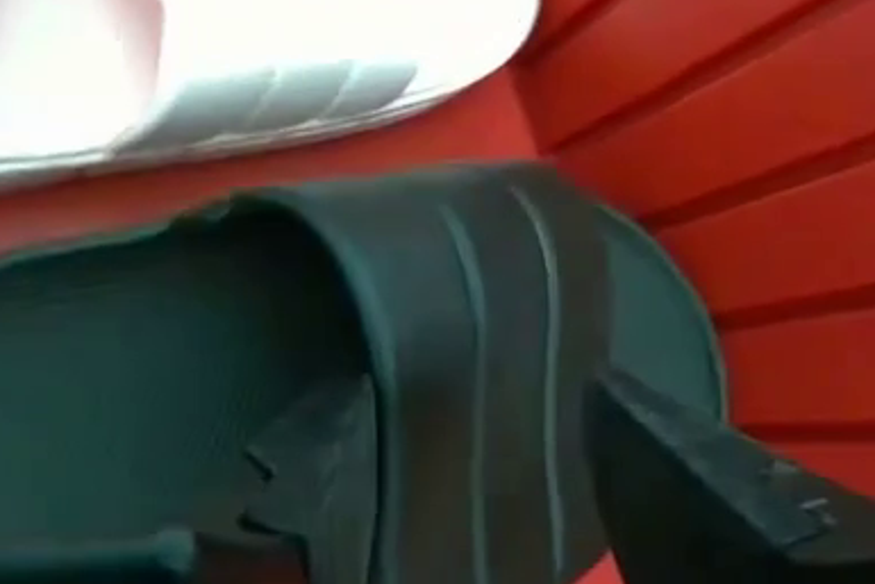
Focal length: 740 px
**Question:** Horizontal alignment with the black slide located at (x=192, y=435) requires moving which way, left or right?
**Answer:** left

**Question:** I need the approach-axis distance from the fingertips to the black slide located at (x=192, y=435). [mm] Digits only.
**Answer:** 37

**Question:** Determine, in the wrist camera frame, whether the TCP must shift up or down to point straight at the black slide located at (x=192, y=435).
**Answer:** down

